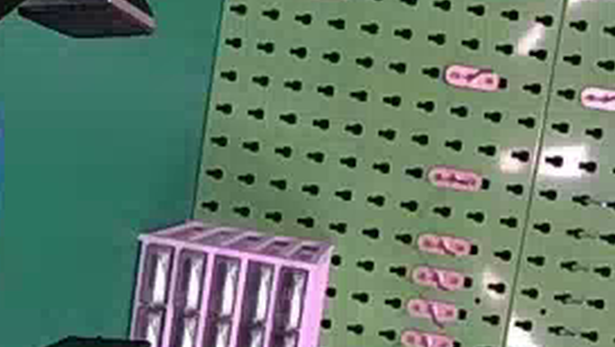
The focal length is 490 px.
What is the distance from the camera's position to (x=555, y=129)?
68.6 centimetres

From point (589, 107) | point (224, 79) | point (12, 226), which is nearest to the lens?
point (12, 226)

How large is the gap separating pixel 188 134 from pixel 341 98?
0.733ft

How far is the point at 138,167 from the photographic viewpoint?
1.957ft

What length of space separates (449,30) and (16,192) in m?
0.56

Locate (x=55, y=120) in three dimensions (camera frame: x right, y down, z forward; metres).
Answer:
(-0.214, -0.045, 0.450)

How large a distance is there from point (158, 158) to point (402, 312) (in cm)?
40.4

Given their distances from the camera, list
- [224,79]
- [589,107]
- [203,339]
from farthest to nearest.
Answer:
[224,79]
[589,107]
[203,339]

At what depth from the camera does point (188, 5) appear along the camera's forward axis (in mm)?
651

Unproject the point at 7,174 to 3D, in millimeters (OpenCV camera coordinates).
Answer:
(-231, 1, 411)

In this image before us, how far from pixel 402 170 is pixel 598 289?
340mm

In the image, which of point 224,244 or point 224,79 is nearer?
point 224,244

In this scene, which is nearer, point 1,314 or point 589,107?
point 1,314

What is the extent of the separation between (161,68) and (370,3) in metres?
0.31

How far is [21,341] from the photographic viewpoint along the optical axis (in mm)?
451

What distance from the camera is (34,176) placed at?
1.435 ft

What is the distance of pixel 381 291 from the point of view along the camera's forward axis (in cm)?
72.0

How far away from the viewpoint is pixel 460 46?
689 millimetres

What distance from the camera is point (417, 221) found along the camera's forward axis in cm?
70.7

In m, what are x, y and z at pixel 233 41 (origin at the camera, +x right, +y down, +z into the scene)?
(-0.112, -0.205, 0.785)

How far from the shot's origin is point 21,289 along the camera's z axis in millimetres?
441

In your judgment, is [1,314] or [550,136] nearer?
[1,314]

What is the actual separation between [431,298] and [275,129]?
344 mm
